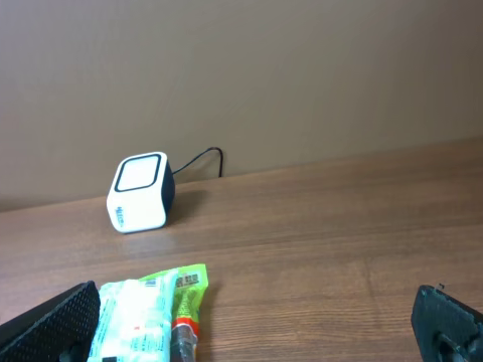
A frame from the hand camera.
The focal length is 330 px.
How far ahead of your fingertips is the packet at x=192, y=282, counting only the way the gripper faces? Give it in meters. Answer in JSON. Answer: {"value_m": 0.198}
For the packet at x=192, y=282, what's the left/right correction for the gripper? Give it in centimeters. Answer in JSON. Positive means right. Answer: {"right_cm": -6.8}
